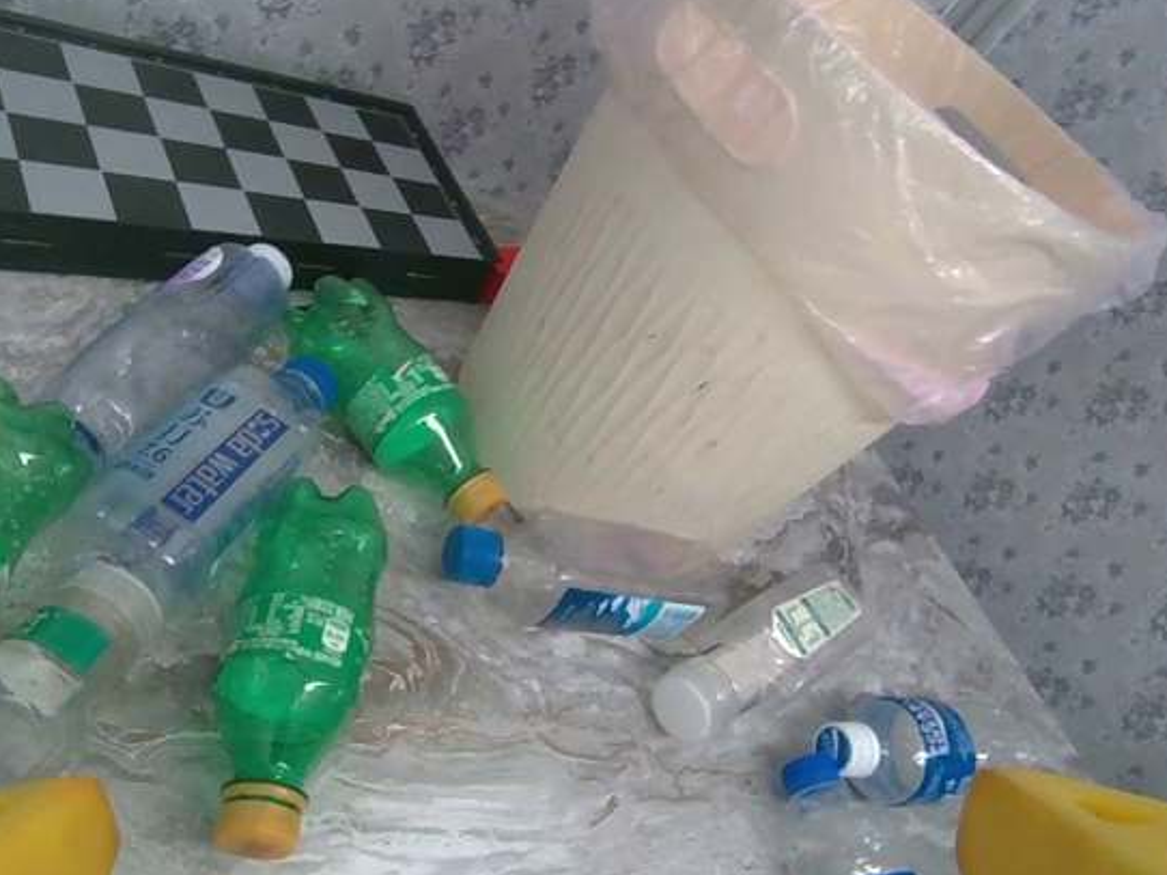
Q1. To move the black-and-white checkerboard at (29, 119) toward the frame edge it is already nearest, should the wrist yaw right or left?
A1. right

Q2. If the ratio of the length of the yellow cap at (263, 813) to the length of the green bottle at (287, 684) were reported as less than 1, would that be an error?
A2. no

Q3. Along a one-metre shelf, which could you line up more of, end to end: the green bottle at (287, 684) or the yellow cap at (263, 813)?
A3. the yellow cap

